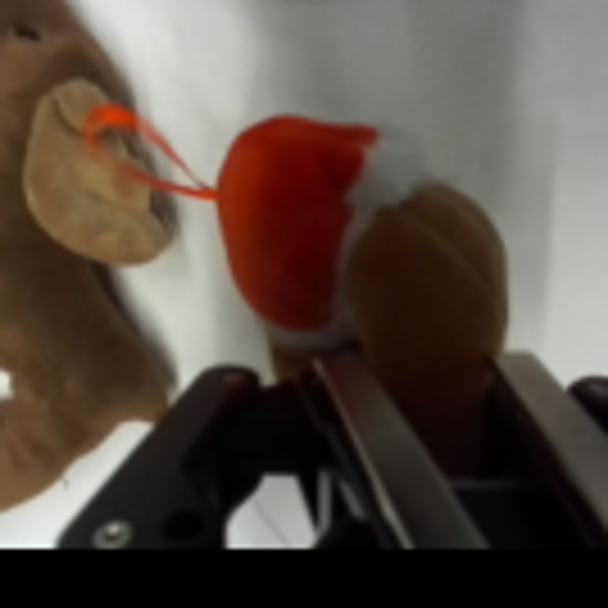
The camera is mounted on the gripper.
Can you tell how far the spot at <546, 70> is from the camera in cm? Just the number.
21.5

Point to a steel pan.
steel pan not visible

